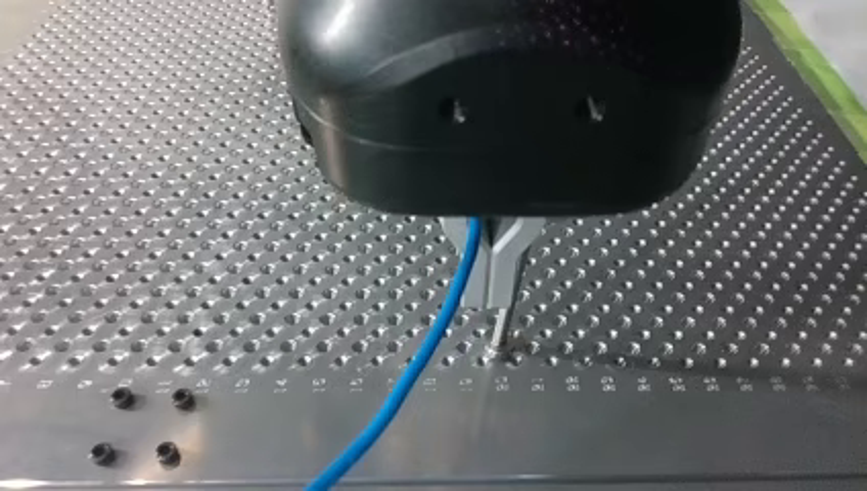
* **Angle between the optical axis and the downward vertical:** 46 deg
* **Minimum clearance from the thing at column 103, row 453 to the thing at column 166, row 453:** 1.8 centimetres
